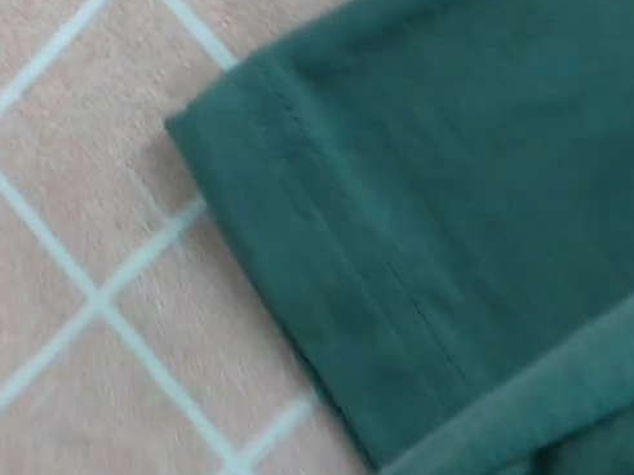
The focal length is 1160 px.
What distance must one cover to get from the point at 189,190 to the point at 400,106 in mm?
43

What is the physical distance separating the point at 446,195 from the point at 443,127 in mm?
12

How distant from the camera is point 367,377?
0.207 m

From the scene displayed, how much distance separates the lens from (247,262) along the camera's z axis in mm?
215

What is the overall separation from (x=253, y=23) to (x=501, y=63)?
4.7 centimetres

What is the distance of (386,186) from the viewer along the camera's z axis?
0.685 ft

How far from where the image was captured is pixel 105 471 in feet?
0.738

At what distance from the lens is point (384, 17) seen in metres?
0.209

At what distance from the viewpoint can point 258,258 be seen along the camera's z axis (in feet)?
0.703

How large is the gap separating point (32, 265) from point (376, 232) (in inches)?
2.74

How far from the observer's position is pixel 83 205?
226 millimetres

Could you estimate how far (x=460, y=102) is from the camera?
20.7cm

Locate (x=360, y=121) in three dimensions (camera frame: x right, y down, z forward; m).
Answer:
(0.008, -0.021, 0.211)

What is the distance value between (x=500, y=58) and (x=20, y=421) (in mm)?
116

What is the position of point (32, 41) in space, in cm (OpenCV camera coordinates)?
(-5.5, -3.8, 22.9)

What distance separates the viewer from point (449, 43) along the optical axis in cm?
20.7

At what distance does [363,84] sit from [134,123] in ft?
0.148

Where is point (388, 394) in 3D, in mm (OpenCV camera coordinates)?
(13, 28, 206)
